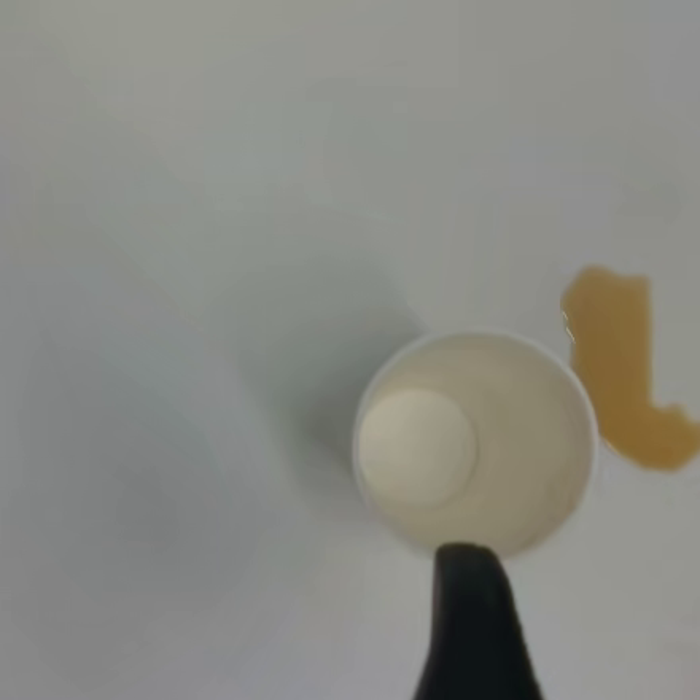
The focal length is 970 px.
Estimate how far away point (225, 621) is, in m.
0.516
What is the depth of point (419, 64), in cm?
51.0
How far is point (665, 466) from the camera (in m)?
0.508
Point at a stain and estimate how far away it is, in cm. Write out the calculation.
Location: (608, 306)
Edge pixels: (587, 268), (672, 470)
Apparent size = √((672 − 587)² + (470 − 268)²) = 219 px
True size ≈ 11.4 cm
Depth = focal length × true size / apparent size = 970 × 11.4 / 219 = 50.5 cm
